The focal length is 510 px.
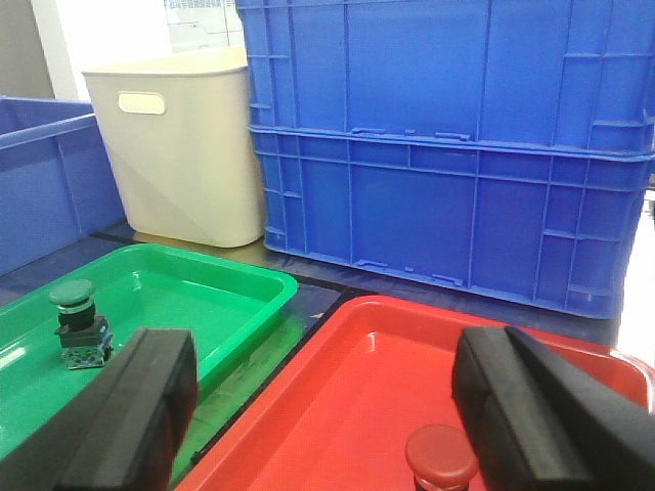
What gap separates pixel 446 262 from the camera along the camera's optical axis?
546 millimetres

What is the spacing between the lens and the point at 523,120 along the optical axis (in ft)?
1.491

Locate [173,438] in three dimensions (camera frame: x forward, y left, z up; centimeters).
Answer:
(9.4, 2.9, -3.9)

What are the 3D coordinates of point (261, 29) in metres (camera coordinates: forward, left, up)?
(0.547, 0.071, 0.216)

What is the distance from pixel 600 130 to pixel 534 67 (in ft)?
0.250

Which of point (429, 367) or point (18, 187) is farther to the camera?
point (18, 187)

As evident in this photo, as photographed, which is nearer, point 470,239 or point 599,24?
point 599,24

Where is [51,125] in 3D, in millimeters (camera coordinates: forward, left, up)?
(656, 354, 135)

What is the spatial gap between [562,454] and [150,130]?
63.0 cm

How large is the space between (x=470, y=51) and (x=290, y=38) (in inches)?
7.48

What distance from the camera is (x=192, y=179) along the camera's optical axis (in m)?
0.638

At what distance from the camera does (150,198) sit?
689mm

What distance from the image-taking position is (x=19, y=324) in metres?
0.517

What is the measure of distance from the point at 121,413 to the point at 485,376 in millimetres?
64

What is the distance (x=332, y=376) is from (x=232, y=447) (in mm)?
118

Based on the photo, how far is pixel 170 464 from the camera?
0.093 m

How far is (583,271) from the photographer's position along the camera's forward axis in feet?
1.564

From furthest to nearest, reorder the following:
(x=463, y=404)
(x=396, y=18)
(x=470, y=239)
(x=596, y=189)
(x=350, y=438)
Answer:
1. (x=470, y=239)
2. (x=396, y=18)
3. (x=596, y=189)
4. (x=350, y=438)
5. (x=463, y=404)

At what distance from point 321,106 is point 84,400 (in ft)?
1.609

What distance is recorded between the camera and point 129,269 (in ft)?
2.045

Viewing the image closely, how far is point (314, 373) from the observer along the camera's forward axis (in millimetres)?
416

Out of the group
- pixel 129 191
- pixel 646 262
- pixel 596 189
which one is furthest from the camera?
pixel 129 191

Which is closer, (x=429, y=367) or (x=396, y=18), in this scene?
(x=429, y=367)
